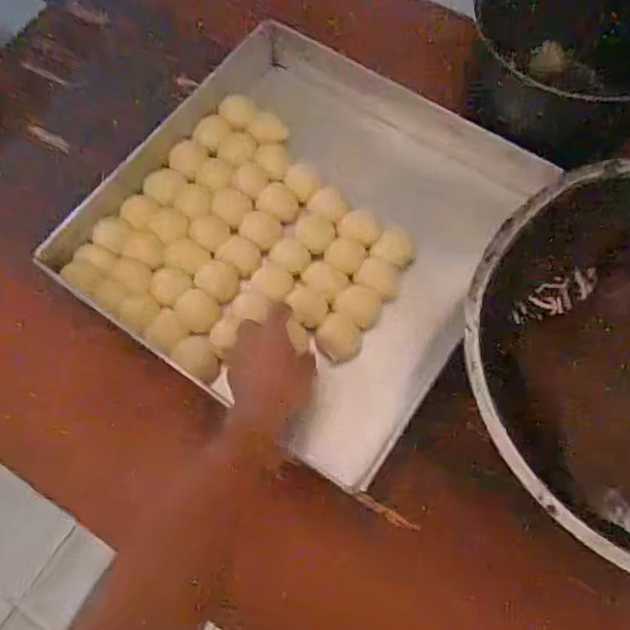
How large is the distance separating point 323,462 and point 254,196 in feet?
1.021

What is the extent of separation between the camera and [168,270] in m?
0.628

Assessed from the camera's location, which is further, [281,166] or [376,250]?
[281,166]

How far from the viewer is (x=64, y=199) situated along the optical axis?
71.0cm

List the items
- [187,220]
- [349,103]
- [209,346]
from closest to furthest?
[209,346], [187,220], [349,103]

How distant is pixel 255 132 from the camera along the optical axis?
70.3 cm

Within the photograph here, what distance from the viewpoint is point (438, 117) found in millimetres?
723

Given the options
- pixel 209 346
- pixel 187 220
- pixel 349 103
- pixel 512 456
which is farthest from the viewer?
pixel 349 103

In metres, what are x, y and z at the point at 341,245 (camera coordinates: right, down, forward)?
(0.030, -0.079, 0.649)

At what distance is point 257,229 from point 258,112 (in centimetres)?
16.3

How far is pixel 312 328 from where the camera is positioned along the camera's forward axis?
24.04 inches

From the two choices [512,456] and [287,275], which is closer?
[512,456]

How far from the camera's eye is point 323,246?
2.131 feet

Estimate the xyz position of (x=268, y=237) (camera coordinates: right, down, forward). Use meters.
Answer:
(-0.053, -0.089, 0.654)

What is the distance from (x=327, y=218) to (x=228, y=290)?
0.461 ft

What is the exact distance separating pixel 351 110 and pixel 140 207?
0.289 meters

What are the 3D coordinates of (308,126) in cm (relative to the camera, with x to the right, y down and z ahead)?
(-0.9, -23.7, 71.9)

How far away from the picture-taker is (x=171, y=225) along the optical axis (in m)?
0.645

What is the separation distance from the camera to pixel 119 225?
63.3cm

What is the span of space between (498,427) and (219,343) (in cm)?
28.4

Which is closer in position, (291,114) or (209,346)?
(209,346)

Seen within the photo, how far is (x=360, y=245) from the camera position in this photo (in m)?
0.649

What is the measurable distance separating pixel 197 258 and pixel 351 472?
28.8 cm
